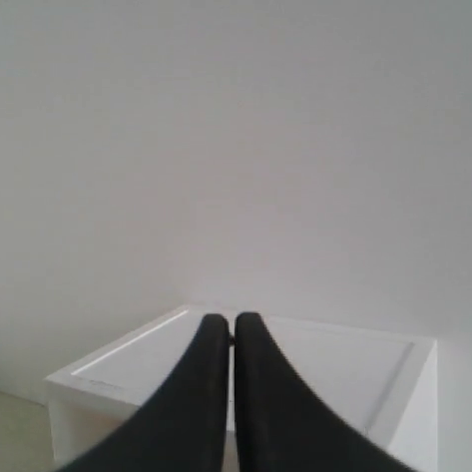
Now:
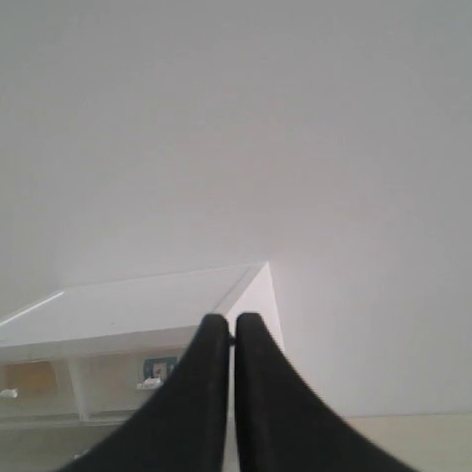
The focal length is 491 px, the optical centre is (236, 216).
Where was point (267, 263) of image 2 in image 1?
[435, 344]
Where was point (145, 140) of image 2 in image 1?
[298, 161]
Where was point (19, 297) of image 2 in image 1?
[142, 304]
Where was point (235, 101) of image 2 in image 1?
[425, 129]
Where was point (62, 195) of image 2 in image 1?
[197, 207]
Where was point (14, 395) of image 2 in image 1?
hidden
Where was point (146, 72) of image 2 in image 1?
[312, 79]
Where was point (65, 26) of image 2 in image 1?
[225, 16]
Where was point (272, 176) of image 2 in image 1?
[462, 233]
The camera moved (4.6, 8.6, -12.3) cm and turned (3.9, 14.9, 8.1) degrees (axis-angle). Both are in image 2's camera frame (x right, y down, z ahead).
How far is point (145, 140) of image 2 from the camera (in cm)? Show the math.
In image 1: (298, 161)
Lens distortion: small
Without the rotation = (298, 161) rotated by (-3.9, -14.9, -8.1) degrees = (164, 196)
Shift in y = 196 - 140 = 56 px
Pixels from centre = 196 - 216 = -20 px
Depth = (focal length * move down - pixels from centre * move ahead) / shift = (491 * 8.6 - (-20) * (-12.3)) / 56 = (4222.6 - 246) / 56 = 3976.6 / 56 = 71.0 cm
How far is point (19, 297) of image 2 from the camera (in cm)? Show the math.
In image 1: (142, 304)
Lens distortion: small
Without the rotation = (142, 304) rotated by (-3.9, -14.9, -8.1) degrees = (15, 372)
Shift in y = 372 - 297 = 75 px
Pixels from centre = 372 - 216 = 156 px
Depth = (focal length * move down - pixels from centre * move ahead) / shift = (491 * 8.6 - 156 * (-12.3)) / 75 = (4222.6 - (-1918.8)) / 75 = 6141.4 / 75 = 81.9 cm
